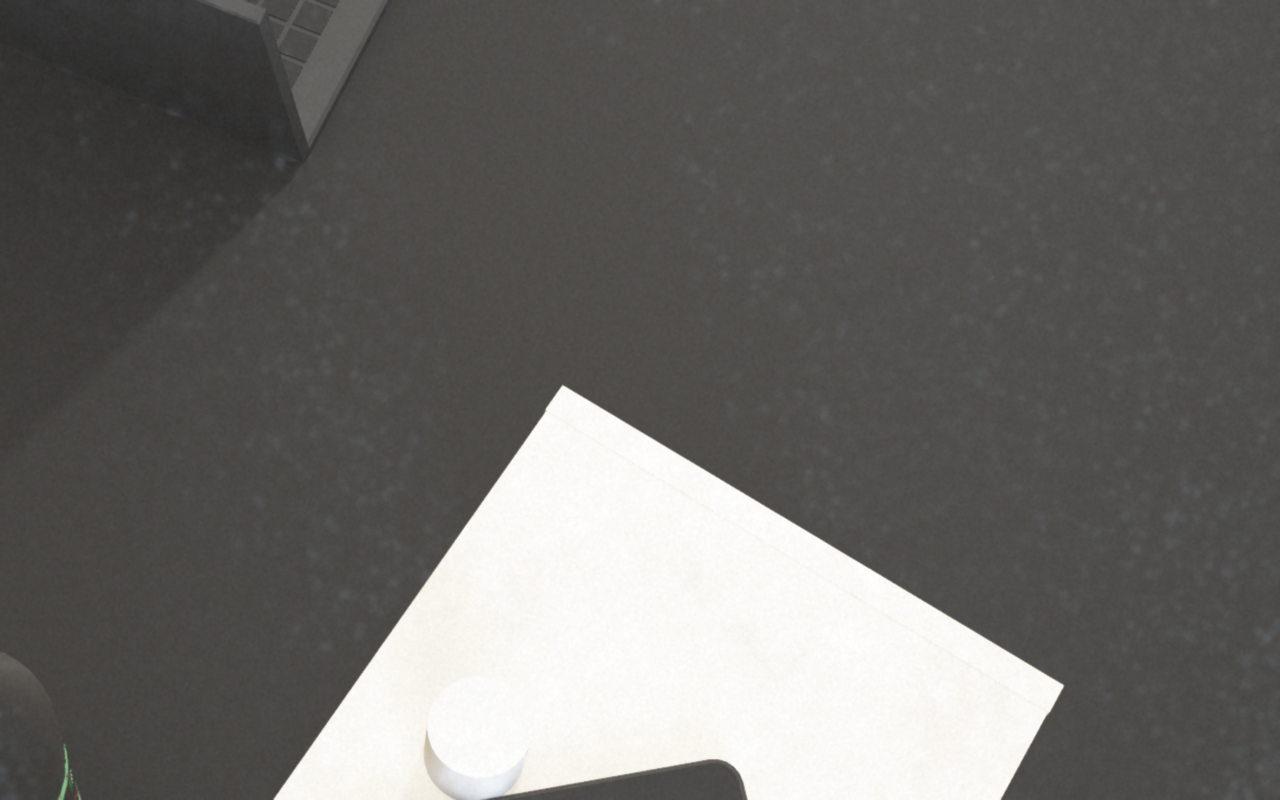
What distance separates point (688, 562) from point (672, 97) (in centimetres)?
45.8

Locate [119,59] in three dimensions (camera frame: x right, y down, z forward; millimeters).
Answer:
(-255, -167, 1167)

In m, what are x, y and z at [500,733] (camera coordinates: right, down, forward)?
(-0.047, 0.112, 0.800)

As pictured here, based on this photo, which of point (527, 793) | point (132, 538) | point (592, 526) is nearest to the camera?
point (527, 793)

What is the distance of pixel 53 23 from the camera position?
1152 millimetres

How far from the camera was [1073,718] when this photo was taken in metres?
1.15

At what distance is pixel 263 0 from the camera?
1250 millimetres

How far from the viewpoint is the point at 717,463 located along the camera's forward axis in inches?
46.49

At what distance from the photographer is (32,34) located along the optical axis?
118.5 centimetres

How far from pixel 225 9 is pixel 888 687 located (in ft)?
1.38

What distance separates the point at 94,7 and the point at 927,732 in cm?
52.8

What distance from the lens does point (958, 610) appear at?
1.16m

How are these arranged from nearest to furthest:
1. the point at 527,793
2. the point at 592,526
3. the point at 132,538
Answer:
the point at 527,793
the point at 592,526
the point at 132,538

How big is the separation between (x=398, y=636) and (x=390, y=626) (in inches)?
11.14

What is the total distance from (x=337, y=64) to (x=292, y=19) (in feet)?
0.12

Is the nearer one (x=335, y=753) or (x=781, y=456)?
(x=335, y=753)

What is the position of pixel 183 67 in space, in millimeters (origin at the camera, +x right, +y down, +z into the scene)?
(-218, -159, 1138)

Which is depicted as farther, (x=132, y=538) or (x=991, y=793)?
(x=132, y=538)

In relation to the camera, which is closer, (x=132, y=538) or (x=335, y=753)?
(x=335, y=753)

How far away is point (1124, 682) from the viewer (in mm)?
1158

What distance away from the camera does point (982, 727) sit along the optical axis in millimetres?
856

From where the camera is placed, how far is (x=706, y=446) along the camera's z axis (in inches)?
46.62

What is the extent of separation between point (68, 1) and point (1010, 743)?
0.56 m
